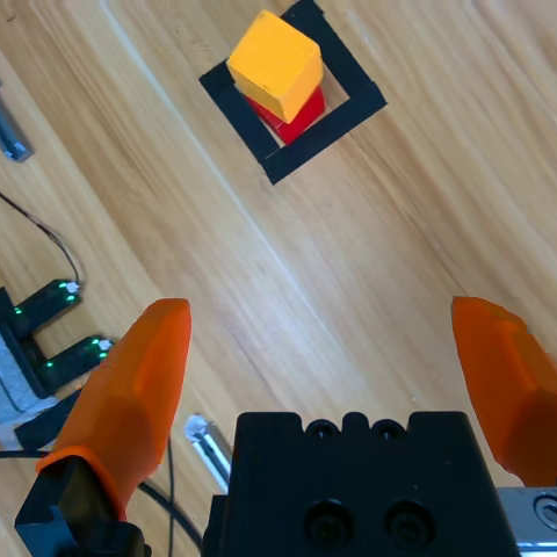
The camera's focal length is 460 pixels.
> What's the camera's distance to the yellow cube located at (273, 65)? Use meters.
0.258 meters
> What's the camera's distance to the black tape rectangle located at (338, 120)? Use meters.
0.334 meters
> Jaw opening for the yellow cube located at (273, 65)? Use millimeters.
52 millimeters
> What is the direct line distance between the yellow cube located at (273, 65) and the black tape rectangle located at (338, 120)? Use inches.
3.4 inches
